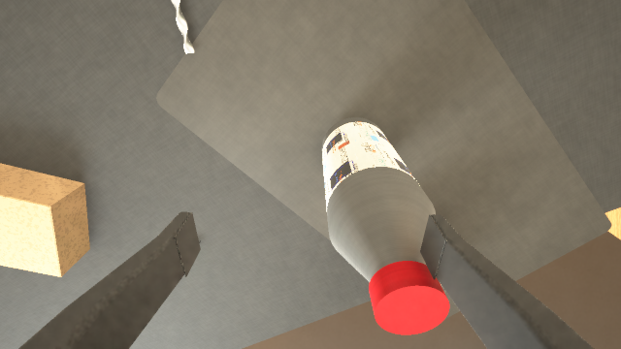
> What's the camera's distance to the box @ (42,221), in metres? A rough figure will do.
Maybe 0.26 m.
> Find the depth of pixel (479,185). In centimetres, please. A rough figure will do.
I'd estimate 29 cm.
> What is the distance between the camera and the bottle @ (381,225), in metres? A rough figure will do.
0.13 m from the camera.
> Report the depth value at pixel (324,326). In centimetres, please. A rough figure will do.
The depth is 74 cm.
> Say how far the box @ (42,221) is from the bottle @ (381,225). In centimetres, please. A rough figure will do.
approx 31 cm
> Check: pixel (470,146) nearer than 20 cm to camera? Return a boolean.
False
